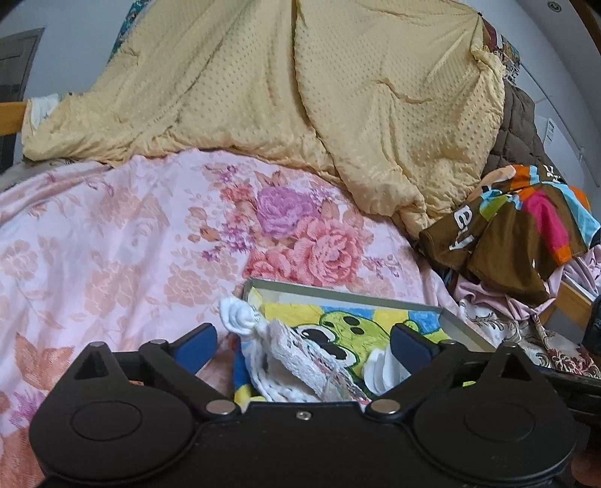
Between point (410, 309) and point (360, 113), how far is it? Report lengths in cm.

60.3

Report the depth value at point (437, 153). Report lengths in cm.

68.3

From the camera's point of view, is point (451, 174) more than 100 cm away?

No.

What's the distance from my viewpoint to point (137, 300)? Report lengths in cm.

24.2

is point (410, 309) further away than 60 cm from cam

No.

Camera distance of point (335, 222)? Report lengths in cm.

56.2

